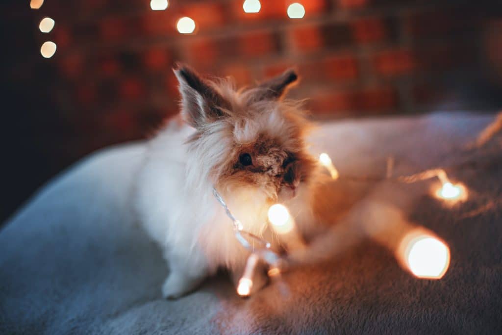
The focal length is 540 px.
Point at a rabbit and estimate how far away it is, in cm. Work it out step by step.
Position in the image: (228, 165)
Opposite edges: (162, 293), (288, 70)
Apparent size = sqrt((288 - 162)**2 + (293 - 70)**2) = 256 px
True size ~ 25.0 cm
Distance = focal length * true size / apparent size = 540 * 25.0 / 256 = 52.7 cm
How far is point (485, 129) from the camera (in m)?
0.69
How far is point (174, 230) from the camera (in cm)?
54.2
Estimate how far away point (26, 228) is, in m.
0.65
